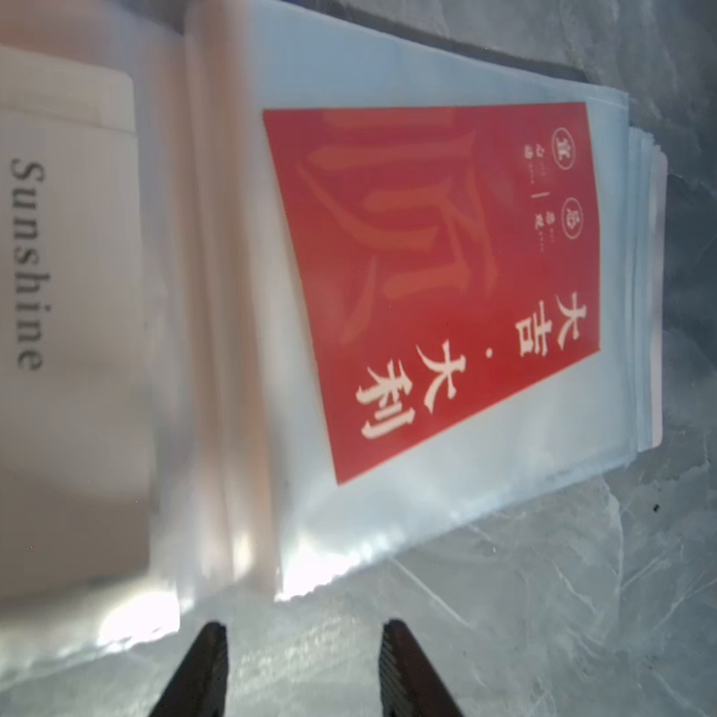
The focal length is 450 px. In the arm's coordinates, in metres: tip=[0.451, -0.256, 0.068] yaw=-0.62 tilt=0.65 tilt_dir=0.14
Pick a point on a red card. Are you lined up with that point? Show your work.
Red card: pixel (439, 206)
Going straight down, the gripper lands at: (256, 587)
Error right in the picture ~ 0.060 m
Error up in the picture ~ 0.103 m
Picture right, in the arm's axes = (cos(yaw), sin(yaw)) = (cos(-0.62), sin(-0.62)) = (0.814, -0.581)
Picture up, in the arm's axes = (-sin(yaw), cos(yaw)) = (0.581, 0.814)
Move = error right * picture right + error up * picture up = 0.060 * (0.814, -0.581) + 0.103 * (0.581, 0.814) = (0.109, 0.049) m
Target = tip + move = (0.451, -0.256) + (0.109, 0.049) = (0.560, -0.207) m
Length of the move = sqrt(0.109**2 + 0.049**2) = 0.120 m
Lined up (within 0.02 m)? 0.120 >= 0.02, so no
